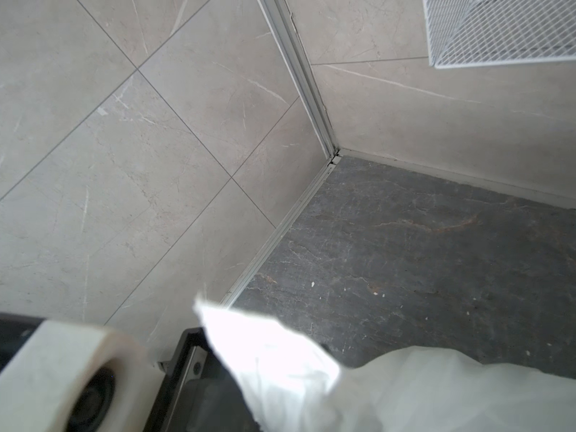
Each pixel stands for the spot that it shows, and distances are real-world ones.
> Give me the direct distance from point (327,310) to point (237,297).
23.1 centimetres
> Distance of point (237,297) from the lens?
58.8 centimetres
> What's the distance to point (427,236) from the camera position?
45.7 centimetres
